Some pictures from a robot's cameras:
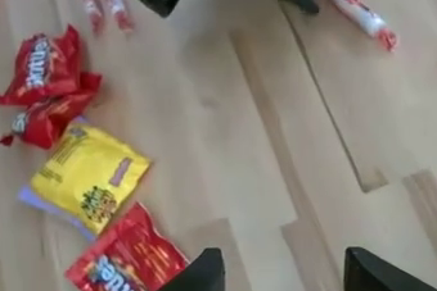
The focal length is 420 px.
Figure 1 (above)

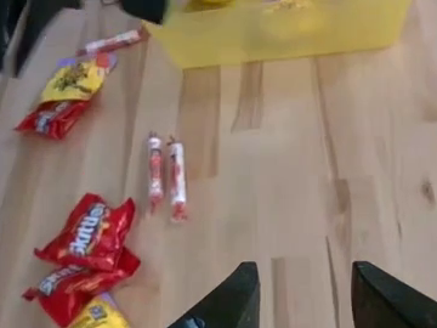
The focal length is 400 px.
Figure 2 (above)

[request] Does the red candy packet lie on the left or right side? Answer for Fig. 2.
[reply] Left.
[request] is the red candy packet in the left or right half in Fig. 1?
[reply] Left.
